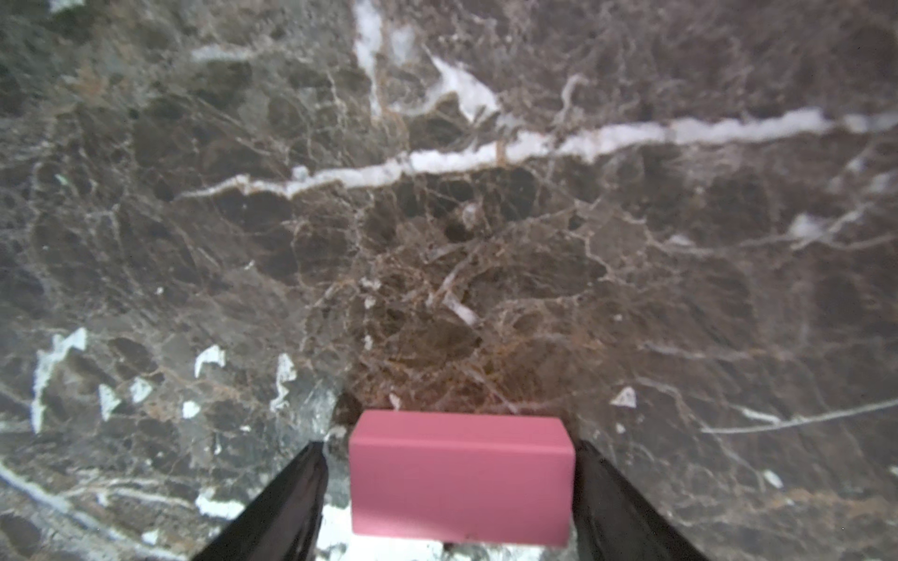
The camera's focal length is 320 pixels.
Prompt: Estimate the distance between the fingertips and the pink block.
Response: Distance is 12 millimeters.

